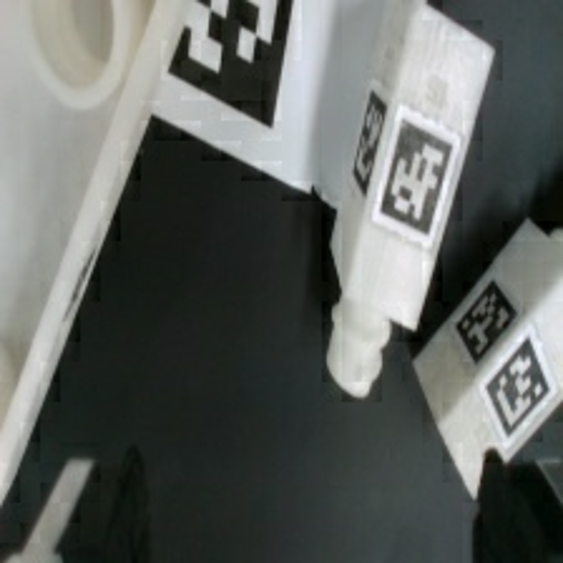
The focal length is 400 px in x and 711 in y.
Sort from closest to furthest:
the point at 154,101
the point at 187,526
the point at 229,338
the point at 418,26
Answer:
the point at 418,26 < the point at 154,101 < the point at 229,338 < the point at 187,526

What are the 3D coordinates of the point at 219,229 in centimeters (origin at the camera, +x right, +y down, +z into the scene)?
(-2.9, -1.2, 17.3)

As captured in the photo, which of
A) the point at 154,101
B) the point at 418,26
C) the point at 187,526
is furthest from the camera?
the point at 187,526

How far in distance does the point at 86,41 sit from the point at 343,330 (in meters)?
0.116

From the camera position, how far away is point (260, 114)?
162 millimetres

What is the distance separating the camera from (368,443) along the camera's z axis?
0.662 ft

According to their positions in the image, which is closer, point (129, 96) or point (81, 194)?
point (129, 96)

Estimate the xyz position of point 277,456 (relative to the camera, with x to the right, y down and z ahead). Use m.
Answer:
(-0.004, 0.051, 0.201)

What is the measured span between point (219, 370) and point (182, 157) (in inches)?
2.33

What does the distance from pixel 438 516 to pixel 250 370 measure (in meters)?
0.113

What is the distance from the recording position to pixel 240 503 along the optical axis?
206mm

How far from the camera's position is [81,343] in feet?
0.597

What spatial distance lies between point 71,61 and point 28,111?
3.3 cm

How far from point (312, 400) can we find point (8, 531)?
0.161m

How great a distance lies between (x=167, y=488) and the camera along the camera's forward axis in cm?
20.2

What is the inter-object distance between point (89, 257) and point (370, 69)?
116mm

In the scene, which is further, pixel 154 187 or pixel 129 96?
pixel 154 187

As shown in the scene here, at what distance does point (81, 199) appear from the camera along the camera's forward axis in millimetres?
162

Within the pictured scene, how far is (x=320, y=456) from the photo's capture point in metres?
0.202

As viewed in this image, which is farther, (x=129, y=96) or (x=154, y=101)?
(x=154, y=101)

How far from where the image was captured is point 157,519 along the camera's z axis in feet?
0.675

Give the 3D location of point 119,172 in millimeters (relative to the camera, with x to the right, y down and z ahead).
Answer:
(-58, -20, 138)

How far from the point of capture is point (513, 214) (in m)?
0.178
